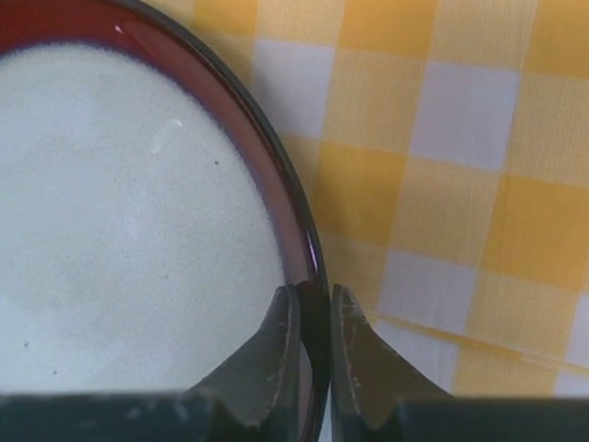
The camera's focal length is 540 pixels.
Input: does the spot at (92, 88) sit further than 5 in away from the lens
(Y/N)
Output: Y
Input: Work out how much farther the spot at (193, 87) lies from the camera than the spot at (469, 163) does. Reply in plain English.
Output: It's 1.0 in farther away.
Input: In this picture, how far from the camera is the spot at (225, 313)? Reply in plain English.
Output: About 6.7 in from the camera.
